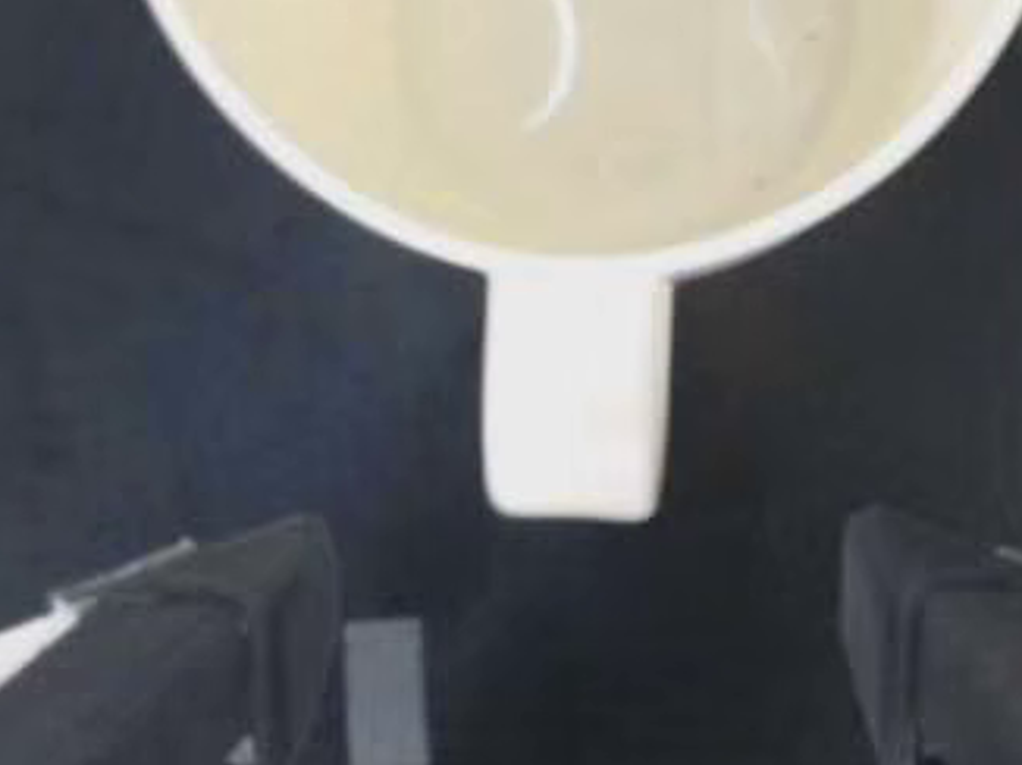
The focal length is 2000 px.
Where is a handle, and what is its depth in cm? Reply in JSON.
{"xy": [581, 337], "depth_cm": 17.7}
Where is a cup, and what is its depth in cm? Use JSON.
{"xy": [587, 42], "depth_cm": 24.5}
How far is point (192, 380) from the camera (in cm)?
25.1
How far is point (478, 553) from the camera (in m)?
0.249
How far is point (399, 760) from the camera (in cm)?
25.0
